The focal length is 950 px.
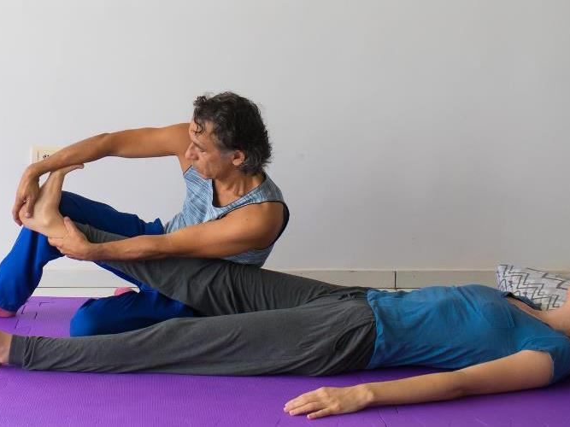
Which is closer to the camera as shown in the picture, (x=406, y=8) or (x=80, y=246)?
(x=80, y=246)

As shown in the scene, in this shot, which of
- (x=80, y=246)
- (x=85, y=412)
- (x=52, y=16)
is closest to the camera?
(x=85, y=412)

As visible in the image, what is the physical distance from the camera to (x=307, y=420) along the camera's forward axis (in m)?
2.33

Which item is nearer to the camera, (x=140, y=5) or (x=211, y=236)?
(x=211, y=236)

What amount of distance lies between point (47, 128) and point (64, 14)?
0.47 meters

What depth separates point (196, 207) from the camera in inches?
118

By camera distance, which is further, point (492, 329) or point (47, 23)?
point (47, 23)

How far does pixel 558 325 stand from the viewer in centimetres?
274

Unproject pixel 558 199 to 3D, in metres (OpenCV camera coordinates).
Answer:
(1.21, -0.06, 4.14)

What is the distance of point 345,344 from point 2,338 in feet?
3.04

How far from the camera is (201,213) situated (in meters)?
2.97

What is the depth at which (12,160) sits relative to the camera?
12.9 ft

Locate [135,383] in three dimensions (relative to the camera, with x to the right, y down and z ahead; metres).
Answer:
(-0.40, 0.45, 2.54)

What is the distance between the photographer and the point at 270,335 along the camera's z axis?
101 inches

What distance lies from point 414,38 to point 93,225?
5.62ft

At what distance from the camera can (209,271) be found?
2848mm

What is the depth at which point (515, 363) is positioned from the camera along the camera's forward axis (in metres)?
2.48

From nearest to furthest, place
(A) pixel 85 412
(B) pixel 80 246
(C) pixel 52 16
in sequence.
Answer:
(A) pixel 85 412 < (B) pixel 80 246 < (C) pixel 52 16

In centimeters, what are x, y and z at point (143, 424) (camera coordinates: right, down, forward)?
(-34, 51, 229)

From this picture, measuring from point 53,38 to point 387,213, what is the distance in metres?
1.57

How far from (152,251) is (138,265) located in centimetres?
7

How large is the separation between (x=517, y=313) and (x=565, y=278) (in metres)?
0.65

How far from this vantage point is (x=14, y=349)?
8.44 ft
